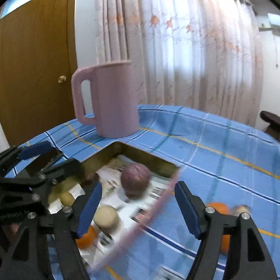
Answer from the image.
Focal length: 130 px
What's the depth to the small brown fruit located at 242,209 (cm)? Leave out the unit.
12.6
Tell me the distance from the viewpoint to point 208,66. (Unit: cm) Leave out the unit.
103.5
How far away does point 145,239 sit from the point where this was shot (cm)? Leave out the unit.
13.8
